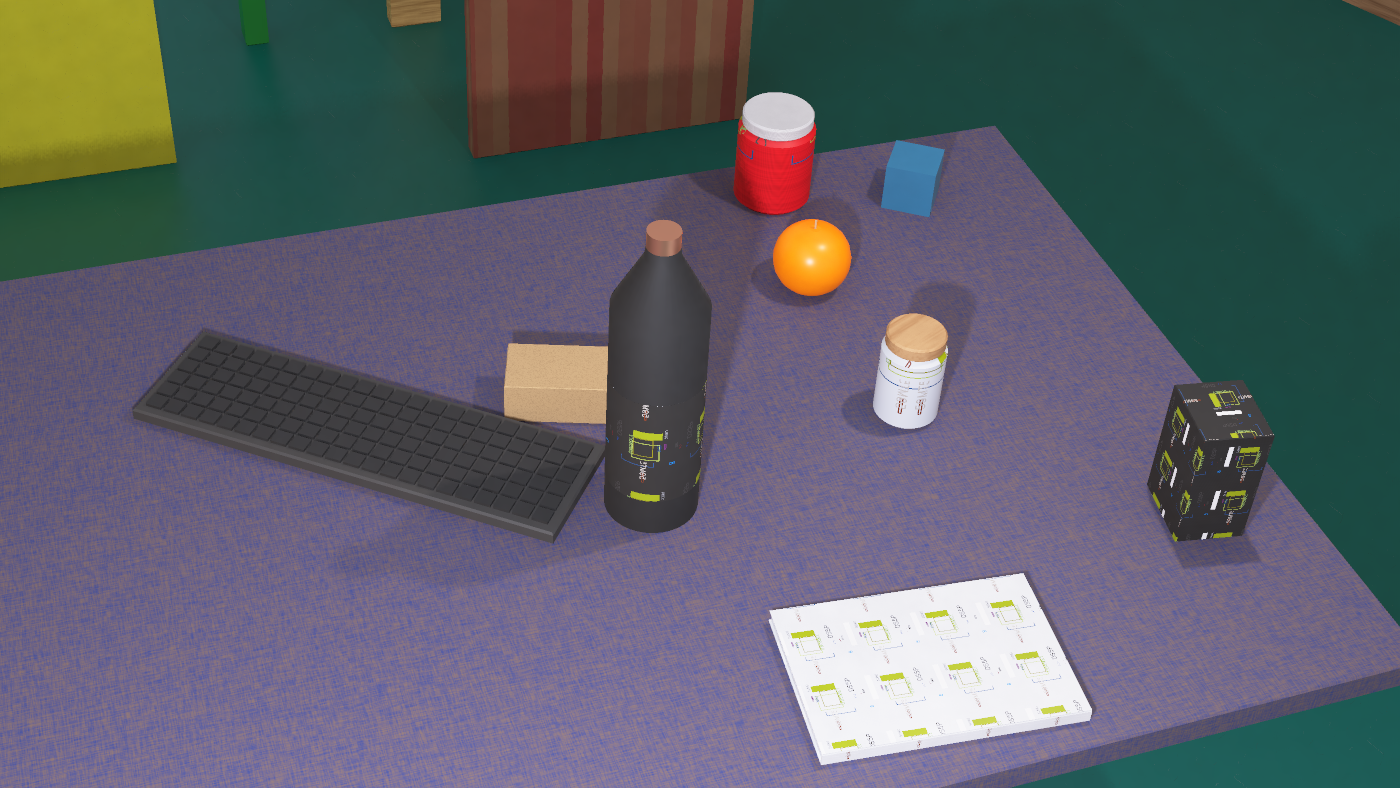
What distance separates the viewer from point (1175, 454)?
1824 millimetres

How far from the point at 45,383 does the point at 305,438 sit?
0.913 feet

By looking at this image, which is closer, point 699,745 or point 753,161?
point 699,745

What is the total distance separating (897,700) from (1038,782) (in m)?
0.950

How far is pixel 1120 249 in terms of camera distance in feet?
11.238

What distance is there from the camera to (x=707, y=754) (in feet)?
5.330

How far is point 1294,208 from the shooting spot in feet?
11.637

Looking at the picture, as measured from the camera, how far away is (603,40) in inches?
136.08

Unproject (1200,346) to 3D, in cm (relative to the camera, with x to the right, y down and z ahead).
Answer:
(81.8, -7.8, 323.4)

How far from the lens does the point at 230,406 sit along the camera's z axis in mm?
1894

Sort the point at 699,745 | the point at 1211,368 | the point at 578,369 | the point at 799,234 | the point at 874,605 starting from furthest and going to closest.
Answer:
the point at 1211,368, the point at 799,234, the point at 578,369, the point at 874,605, the point at 699,745

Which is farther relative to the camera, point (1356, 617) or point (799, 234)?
point (799, 234)

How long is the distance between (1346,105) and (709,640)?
2558 mm

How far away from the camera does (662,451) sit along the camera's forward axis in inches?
68.83

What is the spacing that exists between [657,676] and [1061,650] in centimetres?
35.1

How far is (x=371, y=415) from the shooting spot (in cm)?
189.0

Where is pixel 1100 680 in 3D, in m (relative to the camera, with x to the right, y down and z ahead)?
(0.345, 0.247, 1.708)

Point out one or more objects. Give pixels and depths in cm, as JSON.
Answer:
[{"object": "keyboard", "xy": [374, 435], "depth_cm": 186.9}]
